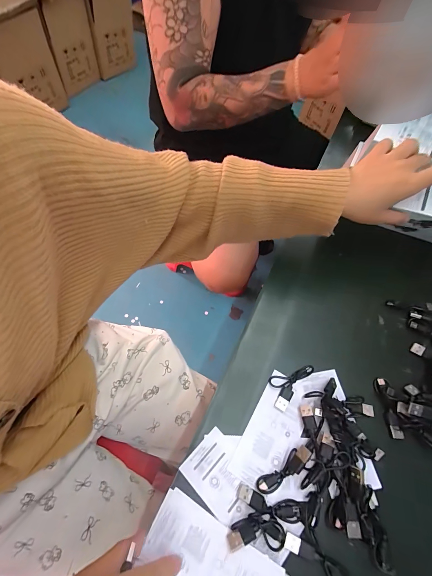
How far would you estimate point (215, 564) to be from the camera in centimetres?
24.2

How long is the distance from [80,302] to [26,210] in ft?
0.53

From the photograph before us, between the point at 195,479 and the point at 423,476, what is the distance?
0.794ft

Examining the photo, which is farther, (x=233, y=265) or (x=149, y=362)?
(x=233, y=265)

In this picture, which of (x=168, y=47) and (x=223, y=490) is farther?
(x=168, y=47)

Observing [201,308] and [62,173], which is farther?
[201,308]

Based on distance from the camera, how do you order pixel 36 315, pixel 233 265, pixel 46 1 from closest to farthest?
pixel 36 315
pixel 233 265
pixel 46 1

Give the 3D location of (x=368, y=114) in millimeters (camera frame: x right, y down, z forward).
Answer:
(332, -383, 591)

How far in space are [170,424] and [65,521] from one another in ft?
0.55

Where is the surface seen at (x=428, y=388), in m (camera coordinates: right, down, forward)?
(0.251, 0.118, 0.332)

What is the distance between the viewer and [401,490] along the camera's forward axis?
29.4 centimetres

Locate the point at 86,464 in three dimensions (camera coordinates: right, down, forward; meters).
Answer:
(-0.199, 0.268, 0.407)

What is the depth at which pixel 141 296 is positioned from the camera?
1.17 metres

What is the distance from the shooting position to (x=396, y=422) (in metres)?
0.31

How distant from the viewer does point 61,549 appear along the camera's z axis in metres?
0.33

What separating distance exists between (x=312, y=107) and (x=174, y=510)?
2.16 m

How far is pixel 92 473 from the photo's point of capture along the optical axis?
1.310ft

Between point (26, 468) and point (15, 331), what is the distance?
0.20m

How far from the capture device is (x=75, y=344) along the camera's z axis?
0.39 meters

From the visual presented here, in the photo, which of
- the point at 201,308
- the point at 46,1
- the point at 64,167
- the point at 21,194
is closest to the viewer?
the point at 21,194

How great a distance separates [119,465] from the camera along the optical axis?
1.462 feet

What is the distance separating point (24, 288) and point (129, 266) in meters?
0.15

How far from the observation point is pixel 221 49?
0.99 m
